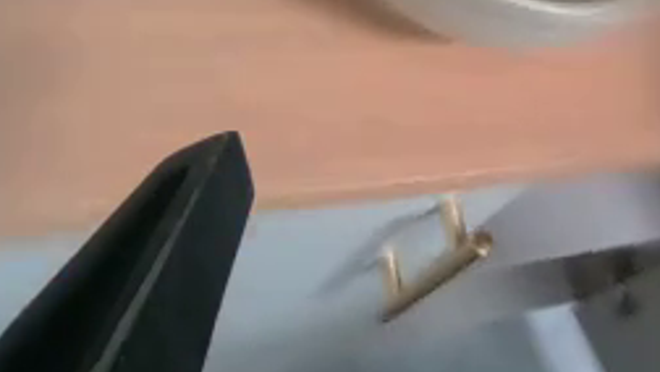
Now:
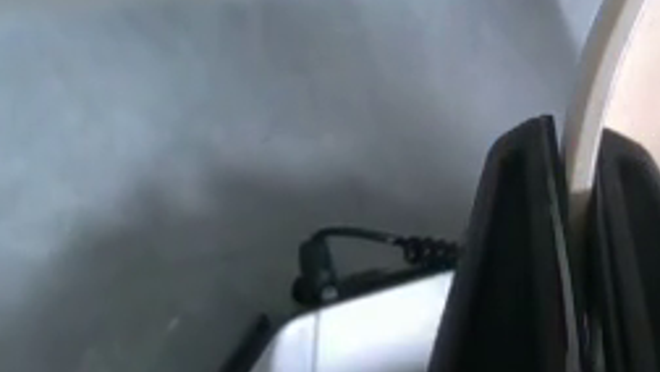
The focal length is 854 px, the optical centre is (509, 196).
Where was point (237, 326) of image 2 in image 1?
out of view
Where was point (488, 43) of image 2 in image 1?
out of view
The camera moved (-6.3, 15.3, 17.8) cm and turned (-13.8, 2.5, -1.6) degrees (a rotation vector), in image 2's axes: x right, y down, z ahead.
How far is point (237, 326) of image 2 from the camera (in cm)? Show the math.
Match in image 1: out of view, so can't triangulate
Depth ≈ 79.6 cm
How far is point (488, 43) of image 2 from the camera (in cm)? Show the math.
Match in image 1: out of view, so can't triangulate
Depth ≈ 96.1 cm
